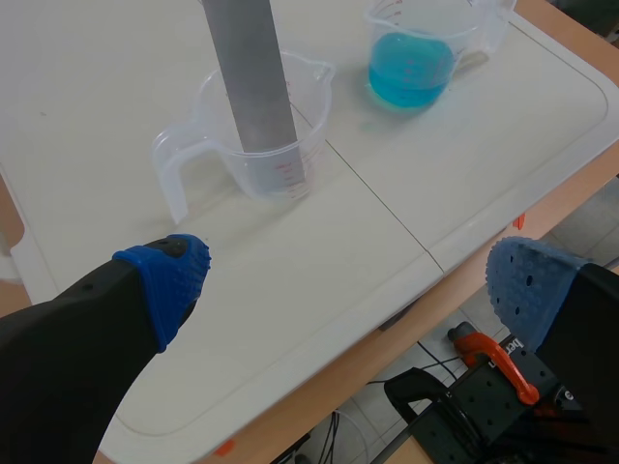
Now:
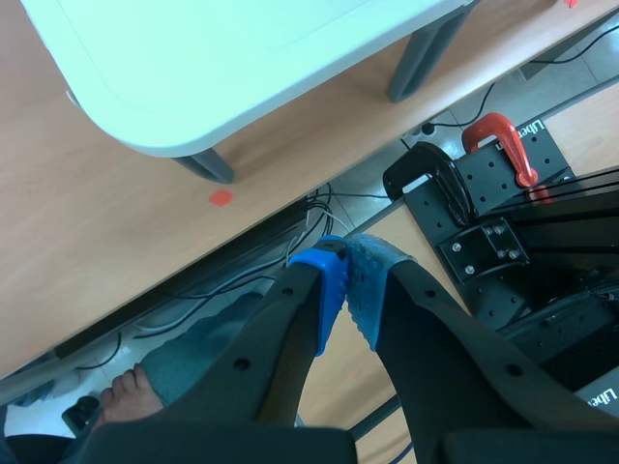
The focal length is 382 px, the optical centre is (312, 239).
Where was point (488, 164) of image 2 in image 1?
[486, 384]
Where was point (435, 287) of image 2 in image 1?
on the gripper
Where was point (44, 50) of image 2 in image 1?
hidden
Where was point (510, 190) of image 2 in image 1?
[514, 410]
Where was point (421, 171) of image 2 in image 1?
[421, 394]
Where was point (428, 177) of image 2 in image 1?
[431, 402]
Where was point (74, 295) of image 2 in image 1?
out of view
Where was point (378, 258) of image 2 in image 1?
on the gripper
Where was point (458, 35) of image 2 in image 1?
hidden
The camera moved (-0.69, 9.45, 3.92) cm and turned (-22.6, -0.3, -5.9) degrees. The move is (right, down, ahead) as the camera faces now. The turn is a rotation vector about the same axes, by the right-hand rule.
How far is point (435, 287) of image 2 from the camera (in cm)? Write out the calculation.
In image 1: it moves with the camera, so can't triangulate
Estimated depth: about 9.4 cm
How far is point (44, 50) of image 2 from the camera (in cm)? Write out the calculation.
In image 1: hidden, so can't triangulate
Estimated depth: about 46.8 cm
